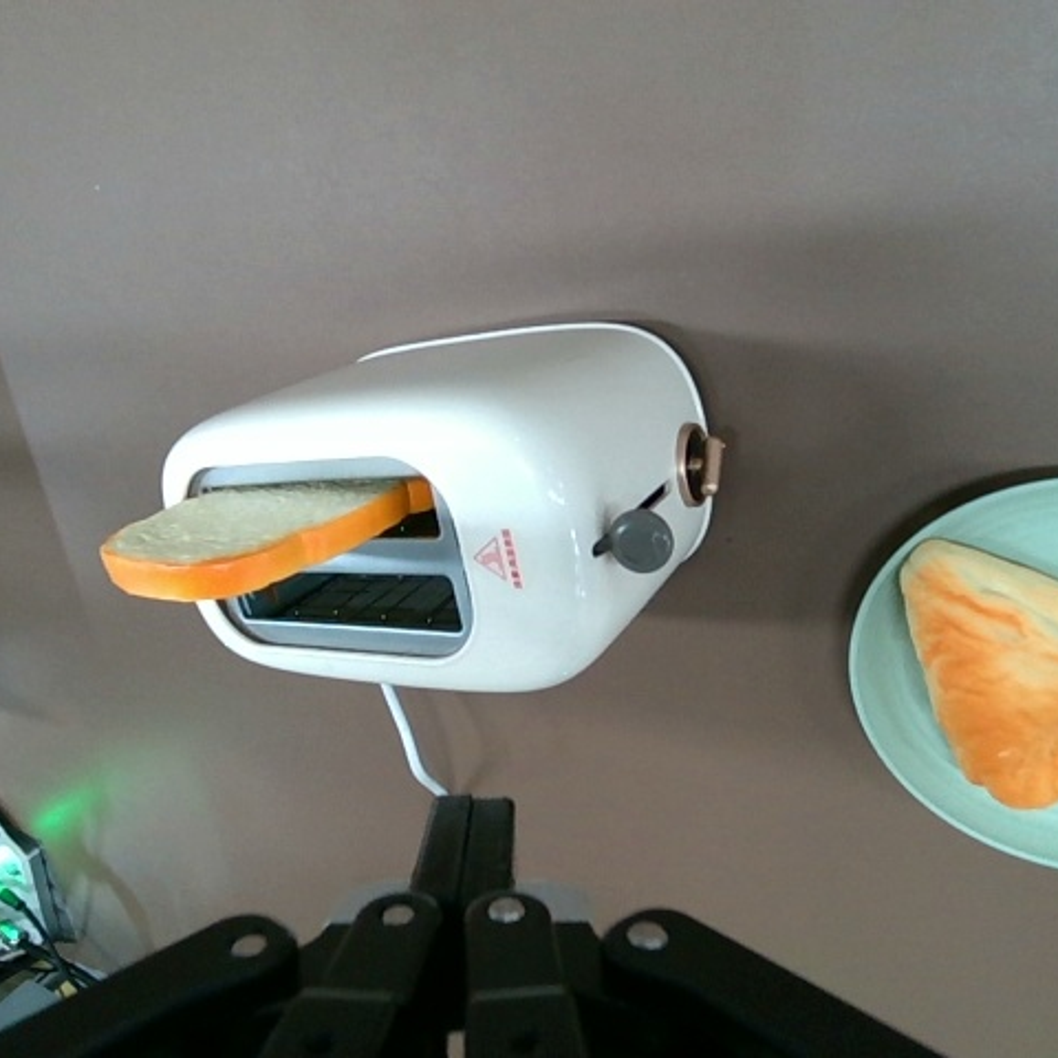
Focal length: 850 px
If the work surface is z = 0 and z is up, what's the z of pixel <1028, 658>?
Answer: 1.7 in
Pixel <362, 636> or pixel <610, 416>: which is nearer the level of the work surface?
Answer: pixel <610, 416>
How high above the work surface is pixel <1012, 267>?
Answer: 0.0 in
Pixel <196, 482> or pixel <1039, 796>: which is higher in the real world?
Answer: pixel <196, 482>
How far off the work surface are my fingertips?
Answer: 12.2 in
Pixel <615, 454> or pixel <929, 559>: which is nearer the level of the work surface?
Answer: pixel <929, 559>
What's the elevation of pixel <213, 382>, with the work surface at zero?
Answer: 0.0 in
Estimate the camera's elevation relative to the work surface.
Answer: 16.2 in
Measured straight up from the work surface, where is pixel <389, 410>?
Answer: 6.1 in
